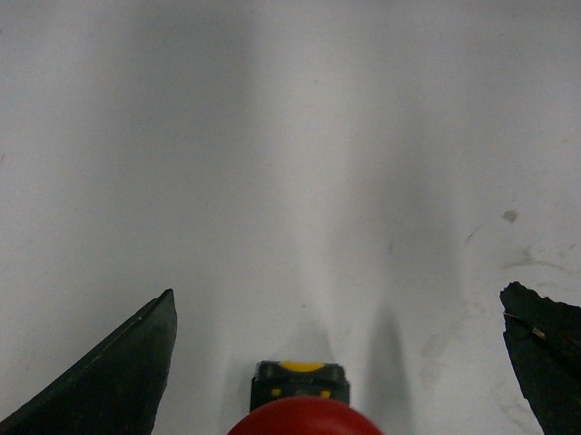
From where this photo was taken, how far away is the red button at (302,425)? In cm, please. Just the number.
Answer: 7.6
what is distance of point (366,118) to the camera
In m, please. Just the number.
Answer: 0.167
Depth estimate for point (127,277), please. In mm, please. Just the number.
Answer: 144
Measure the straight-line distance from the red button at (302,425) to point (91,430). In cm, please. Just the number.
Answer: 3.8
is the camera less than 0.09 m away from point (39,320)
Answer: No
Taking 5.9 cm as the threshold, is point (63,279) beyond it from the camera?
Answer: Yes
